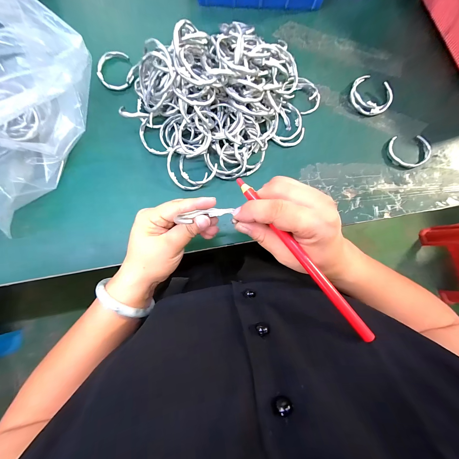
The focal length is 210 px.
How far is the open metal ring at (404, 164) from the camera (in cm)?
33.5
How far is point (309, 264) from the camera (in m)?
0.170
